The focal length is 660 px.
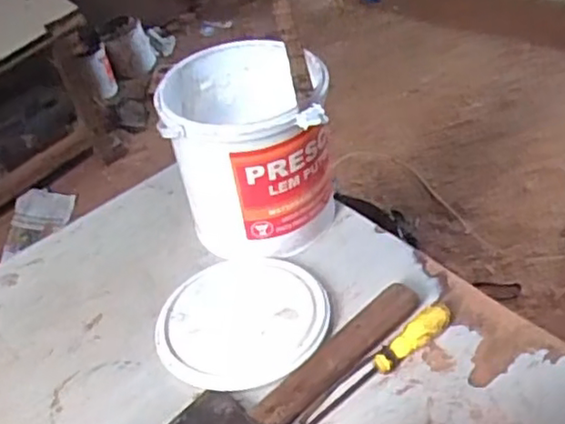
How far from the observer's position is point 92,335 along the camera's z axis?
700 millimetres

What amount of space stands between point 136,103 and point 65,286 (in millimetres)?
1591

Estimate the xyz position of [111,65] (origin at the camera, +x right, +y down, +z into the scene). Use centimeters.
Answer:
(-59.2, -50.9, 228.6)

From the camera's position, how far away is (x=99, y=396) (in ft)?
2.118

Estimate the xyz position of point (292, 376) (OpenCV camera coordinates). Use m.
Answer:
(0.009, 0.152, 0.608)

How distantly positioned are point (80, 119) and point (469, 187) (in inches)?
48.66

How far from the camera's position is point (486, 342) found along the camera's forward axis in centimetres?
64.5

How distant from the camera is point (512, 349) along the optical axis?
2.084ft

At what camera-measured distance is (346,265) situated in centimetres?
74.7

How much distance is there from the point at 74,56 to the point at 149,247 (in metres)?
1.504

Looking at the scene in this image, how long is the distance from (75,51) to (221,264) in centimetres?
156.7

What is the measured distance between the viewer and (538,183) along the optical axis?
177.9 centimetres

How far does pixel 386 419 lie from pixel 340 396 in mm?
48

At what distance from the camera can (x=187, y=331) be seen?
2.203 feet

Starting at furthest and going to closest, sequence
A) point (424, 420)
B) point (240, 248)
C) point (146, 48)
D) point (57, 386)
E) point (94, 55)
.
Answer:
point (146, 48)
point (94, 55)
point (240, 248)
point (57, 386)
point (424, 420)

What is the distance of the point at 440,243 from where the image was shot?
170.2 cm

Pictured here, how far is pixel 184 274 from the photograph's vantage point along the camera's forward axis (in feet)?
2.478

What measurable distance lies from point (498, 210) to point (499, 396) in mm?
1230

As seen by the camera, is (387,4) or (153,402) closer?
(153,402)

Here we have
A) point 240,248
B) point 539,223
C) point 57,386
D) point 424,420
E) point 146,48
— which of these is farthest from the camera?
point 146,48

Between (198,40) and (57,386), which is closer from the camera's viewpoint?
(57,386)

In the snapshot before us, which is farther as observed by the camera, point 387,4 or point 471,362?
point 387,4

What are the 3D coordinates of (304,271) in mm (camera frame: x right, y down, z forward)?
(24, 66, 730)
